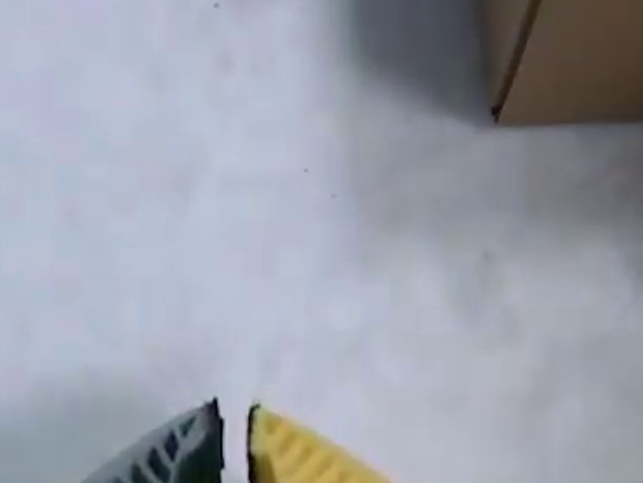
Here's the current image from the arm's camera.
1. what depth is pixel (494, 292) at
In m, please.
about 0.170 m
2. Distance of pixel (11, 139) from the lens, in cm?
about 18.4 cm
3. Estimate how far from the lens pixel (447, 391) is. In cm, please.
about 16.2 cm
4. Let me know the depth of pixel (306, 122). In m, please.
about 0.186 m
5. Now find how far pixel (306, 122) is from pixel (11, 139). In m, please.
about 0.070 m
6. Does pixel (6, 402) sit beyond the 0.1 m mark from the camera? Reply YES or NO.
YES
